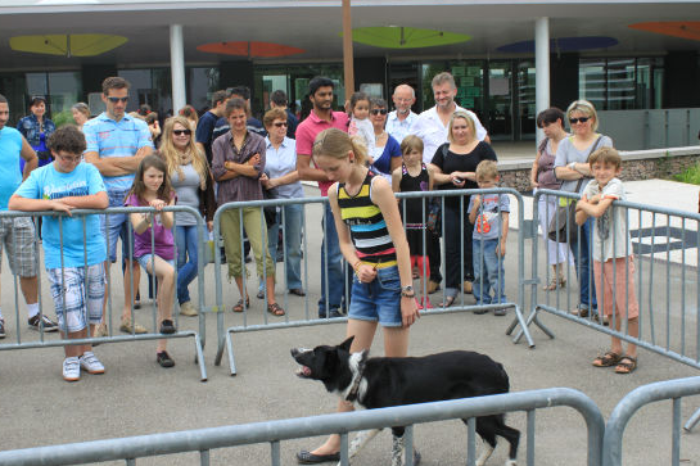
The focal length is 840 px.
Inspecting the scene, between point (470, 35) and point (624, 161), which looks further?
point (470, 35)

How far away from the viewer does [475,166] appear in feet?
26.1

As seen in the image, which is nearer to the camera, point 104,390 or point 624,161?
point 104,390

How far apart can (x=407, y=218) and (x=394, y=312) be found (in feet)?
10.6

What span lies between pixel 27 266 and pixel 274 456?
5.39 meters

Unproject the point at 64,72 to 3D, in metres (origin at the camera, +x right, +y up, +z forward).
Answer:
(-9.91, 5.58, 29.39)

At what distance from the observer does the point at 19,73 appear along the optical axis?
2947cm

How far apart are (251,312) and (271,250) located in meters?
0.63

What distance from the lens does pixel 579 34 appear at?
87.4ft

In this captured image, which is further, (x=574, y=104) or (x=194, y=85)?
(x=194, y=85)

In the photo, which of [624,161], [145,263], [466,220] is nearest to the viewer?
[145,263]

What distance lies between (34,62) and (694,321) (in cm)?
2571

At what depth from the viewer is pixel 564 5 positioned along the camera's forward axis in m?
21.8

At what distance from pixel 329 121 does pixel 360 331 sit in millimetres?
3544

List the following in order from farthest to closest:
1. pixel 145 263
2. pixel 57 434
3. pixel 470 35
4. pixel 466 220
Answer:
pixel 470 35
pixel 466 220
pixel 145 263
pixel 57 434

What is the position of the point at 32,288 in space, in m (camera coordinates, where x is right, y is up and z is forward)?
(-2.77, -0.48, 7.37)

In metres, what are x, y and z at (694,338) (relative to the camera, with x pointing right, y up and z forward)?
(2.80, -0.86, 6.79)

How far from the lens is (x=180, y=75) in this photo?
21.4 metres

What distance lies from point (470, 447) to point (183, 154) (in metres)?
5.59

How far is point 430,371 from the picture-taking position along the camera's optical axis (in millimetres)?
4279

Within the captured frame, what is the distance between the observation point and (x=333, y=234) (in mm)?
7323

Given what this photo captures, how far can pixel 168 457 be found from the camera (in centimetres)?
472

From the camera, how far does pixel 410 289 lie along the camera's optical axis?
4572 mm
